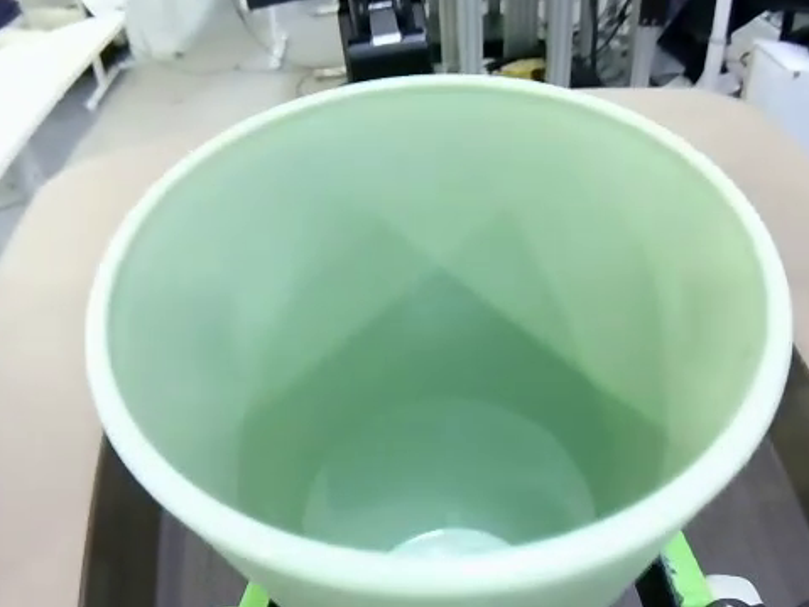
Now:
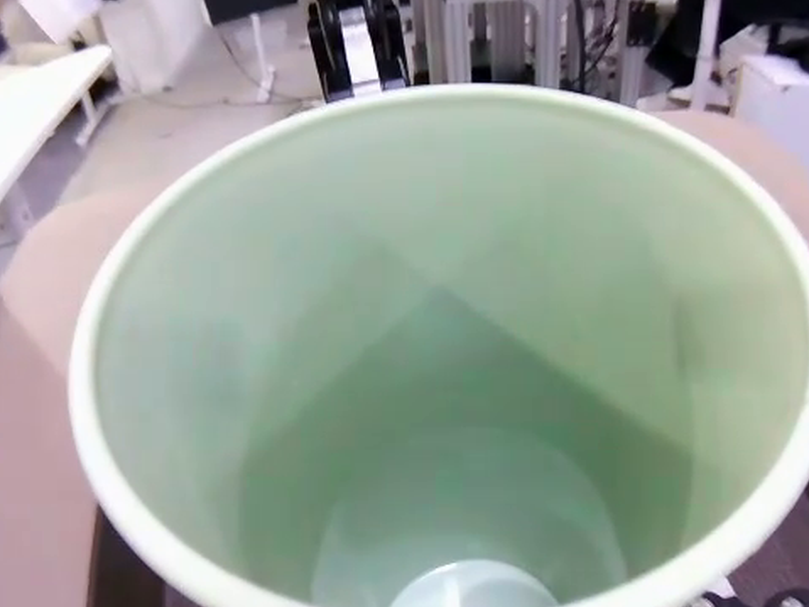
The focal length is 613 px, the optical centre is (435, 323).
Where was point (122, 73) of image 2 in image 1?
[134, 38]
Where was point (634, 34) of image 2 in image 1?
[646, 14]
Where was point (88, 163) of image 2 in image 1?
[98, 126]
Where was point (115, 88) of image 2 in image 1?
[126, 53]
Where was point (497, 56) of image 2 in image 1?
[510, 30]
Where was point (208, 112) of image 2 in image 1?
[219, 79]
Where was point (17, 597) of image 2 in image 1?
[21, 541]
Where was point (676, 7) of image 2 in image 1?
out of view
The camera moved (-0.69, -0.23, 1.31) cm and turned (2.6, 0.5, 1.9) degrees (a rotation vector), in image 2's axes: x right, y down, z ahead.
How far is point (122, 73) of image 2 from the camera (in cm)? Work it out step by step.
Same point in image 1: (134, 38)
Lens distortion: too large to triangulate
Estimated depth ≈ 307.0 cm
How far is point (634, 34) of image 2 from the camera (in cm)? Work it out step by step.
Same point in image 1: (646, 14)
Lens distortion: too large to triangulate
Estimated depth ≈ 164.8 cm
